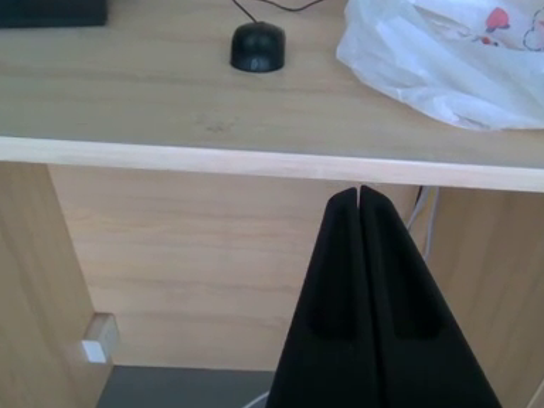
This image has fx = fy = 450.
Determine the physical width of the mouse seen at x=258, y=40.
roughly 5.0 centimeters

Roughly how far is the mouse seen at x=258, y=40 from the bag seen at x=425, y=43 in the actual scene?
roughly 15.8 centimeters

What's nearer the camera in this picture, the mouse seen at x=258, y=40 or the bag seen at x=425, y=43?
the bag

